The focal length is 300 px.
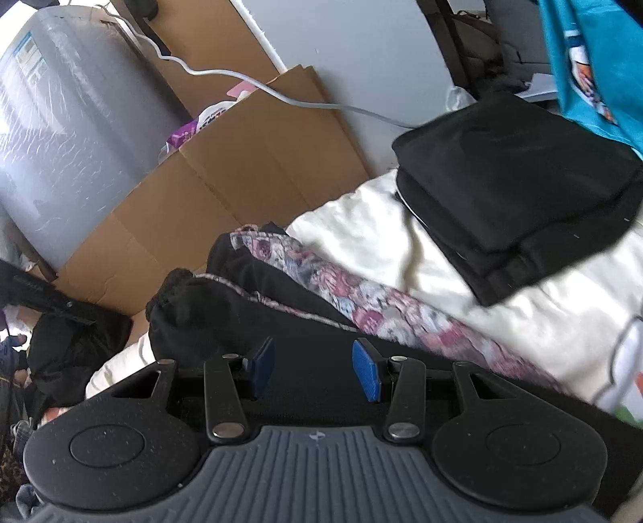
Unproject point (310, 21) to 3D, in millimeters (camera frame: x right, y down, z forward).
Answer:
(-10, -356, 314)

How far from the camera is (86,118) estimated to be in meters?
0.40

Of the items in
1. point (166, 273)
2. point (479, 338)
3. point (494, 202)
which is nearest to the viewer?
point (479, 338)

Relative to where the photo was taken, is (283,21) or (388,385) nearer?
(388,385)

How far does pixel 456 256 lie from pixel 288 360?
0.18 meters

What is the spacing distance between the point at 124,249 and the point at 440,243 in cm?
57.8

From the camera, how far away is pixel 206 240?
20.43 inches

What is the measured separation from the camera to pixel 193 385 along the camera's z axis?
0.282 feet

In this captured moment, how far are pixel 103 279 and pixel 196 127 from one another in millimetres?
419

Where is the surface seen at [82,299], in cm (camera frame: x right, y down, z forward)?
(-62.2, 7.5, 60.6)

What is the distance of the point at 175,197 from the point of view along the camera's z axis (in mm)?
461

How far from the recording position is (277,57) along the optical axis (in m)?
0.35

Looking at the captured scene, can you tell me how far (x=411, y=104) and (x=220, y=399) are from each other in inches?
18.55

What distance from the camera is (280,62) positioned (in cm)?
35.7

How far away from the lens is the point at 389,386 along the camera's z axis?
0.10m

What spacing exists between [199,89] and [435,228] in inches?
26.40

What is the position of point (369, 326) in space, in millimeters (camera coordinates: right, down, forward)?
(43, 45, 241)

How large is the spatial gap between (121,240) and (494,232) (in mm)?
625

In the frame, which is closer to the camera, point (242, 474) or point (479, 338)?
point (242, 474)

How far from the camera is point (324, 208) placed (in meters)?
0.41

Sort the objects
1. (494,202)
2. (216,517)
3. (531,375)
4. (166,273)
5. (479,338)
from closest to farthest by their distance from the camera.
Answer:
(216,517) < (531,375) < (479,338) < (494,202) < (166,273)

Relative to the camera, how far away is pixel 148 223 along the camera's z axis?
490 millimetres
